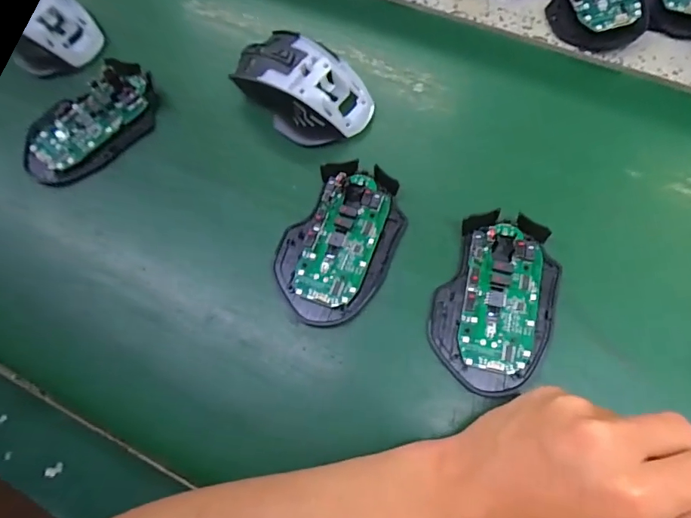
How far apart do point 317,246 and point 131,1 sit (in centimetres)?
30.9

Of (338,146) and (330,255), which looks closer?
(330,255)

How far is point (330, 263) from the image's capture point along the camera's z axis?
1.001 feet

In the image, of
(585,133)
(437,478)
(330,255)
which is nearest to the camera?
(437,478)

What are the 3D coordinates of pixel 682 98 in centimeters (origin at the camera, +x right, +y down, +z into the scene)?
(25.8, -12.3, 33.6)

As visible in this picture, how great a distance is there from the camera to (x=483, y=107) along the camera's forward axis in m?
0.365

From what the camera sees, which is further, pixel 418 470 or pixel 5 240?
pixel 5 240

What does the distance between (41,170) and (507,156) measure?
0.368 metres

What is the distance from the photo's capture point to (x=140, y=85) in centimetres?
37.5

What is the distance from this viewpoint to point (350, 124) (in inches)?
13.51

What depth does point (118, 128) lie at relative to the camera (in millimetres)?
364

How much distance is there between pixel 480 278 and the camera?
0.292 metres

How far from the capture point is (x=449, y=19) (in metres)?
0.384

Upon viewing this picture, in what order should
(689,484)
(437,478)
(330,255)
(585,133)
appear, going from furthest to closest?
1. (585,133)
2. (330,255)
3. (437,478)
4. (689,484)

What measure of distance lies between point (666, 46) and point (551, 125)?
0.368ft

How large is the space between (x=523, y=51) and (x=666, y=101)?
0.378 feet

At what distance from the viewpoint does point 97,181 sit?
0.358m

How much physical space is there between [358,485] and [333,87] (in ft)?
0.886

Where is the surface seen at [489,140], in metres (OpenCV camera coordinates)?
(0.118, -0.097, 0.364)

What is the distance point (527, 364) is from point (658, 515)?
11.0cm

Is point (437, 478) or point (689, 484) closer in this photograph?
point (689, 484)

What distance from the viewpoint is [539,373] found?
274mm

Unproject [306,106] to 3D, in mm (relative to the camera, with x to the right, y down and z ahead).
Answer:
(-28, -111, 332)
